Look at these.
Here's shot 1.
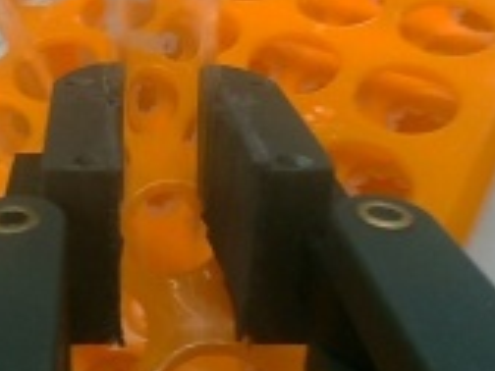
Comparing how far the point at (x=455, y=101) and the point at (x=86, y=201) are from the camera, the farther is the point at (x=455, y=101).
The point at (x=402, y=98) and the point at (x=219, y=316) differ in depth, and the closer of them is the point at (x=219, y=316).
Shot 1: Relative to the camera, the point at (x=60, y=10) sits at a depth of 5.7 inches.
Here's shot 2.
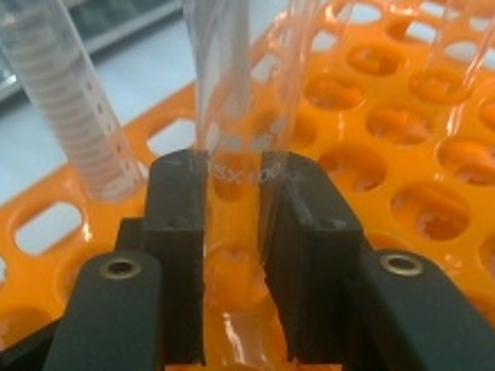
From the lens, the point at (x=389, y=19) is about 7.2 inches away.
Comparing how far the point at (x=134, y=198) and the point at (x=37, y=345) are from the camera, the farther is the point at (x=134, y=198).
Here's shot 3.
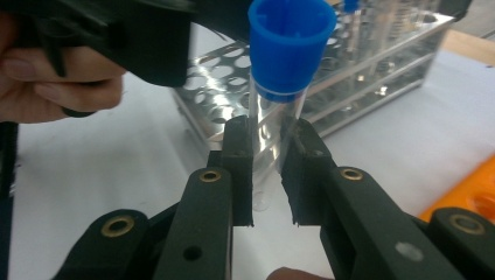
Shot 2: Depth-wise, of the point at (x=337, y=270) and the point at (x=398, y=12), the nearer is the point at (x=337, y=270).
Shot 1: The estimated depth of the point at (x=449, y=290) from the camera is 2.7 inches.
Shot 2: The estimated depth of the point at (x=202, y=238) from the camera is 3.0 inches.
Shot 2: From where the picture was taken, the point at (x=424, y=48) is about 6.7 inches away.
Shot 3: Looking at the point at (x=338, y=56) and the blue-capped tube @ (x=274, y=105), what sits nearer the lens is the blue-capped tube @ (x=274, y=105).
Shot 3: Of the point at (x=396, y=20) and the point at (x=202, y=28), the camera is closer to the point at (x=396, y=20).
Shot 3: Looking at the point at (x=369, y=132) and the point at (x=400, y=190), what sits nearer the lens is the point at (x=400, y=190).
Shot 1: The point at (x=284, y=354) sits 3.4 inches from the camera.
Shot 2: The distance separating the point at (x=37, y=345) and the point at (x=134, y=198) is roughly 2.5 inches.
